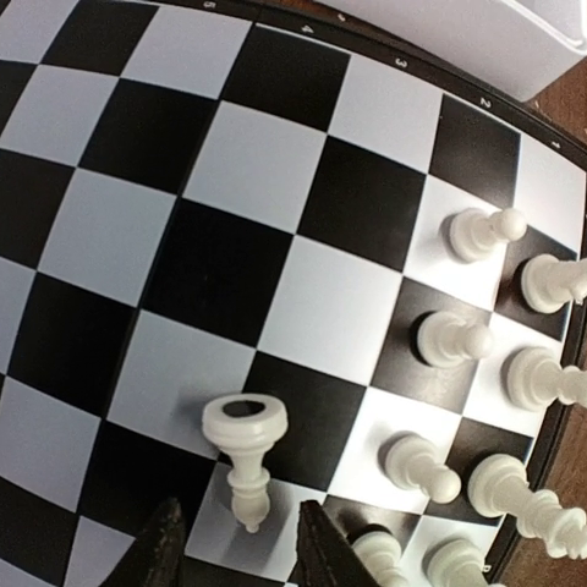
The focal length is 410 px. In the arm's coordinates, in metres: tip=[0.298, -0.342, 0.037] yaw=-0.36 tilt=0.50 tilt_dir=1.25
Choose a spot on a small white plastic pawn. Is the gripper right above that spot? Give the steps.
Small white plastic pawn: at (477, 232)
Where the gripper would land: (242, 514)
Error right in the image ≈ 0.062 m
Error up in the image ≈ 0.073 m
Image right, in the arm's axes = (cos(yaw), sin(yaw)) = (cos(-0.36), sin(-0.36)) = (0.936, -0.352)
Image up, in the arm's axes = (-sin(yaw), cos(yaw)) = (0.352, 0.936)
Move = error right × image right + error up × image up = 0.062 × (0.936, -0.352) + 0.073 × (0.352, 0.936) = (0.084, 0.047) m
Goal = tip + move = (0.298, -0.342) + (0.084, 0.047) = (0.382, -0.295) m
Length of the move = √(0.084² + 0.047²) = 0.096 m
Lined up (within 0.02 m)? 0.096 ≥ 0.02, so no
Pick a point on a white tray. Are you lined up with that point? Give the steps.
White tray: at (517, 45)
Where the gripper would land: (242, 514)
Error right in the image ≈ 0.092 m
Error up in the image ≈ 0.139 m
Image right, in the arm's axes = (cos(yaw), sin(yaw)) = (cos(-0.36), sin(-0.36)) = (0.936, -0.352)
Image up, in the arm's axes = (-sin(yaw), cos(yaw)) = (0.352, 0.936)
Move = error right × image right + error up × image up = 0.092 × (0.936, -0.352) + 0.139 × (0.352, 0.936) = (0.135, 0.098) m
Goal = tip + move = (0.298, -0.342) + (0.135, 0.098) = (0.433, -0.244) m
Length of the move = √(0.135² + 0.098²) = 0.167 m
Lined up (within 0.02 m)? 0.167 ≥ 0.02, so no
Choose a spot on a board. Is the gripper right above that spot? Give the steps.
Board: at (124, 214)
Where the gripper would land: (242, 514)
Error right in the image ≈ -0.032 m
Error up in the image ≈ 0.078 m
Image right, in the arm's axes = (cos(yaw), sin(yaw)) = (cos(-0.36), sin(-0.36)) = (0.936, -0.352)
Image up, in the arm's axes = (-sin(yaw), cos(yaw)) = (0.352, 0.936)
Move = error right × image right + error up × image up = -0.032 × (0.936, -0.352) + 0.078 × (0.352, 0.936) = (-0.002, 0.084) m
Goal = tip + move = (0.298, -0.342) + (-0.002, 0.084) = (0.296, -0.258) m
Length of the move = √((-0.002)² + 0.084²) = 0.084 m
Lined up (within 0.02 m)? 0.084 ≥ 0.02, so no
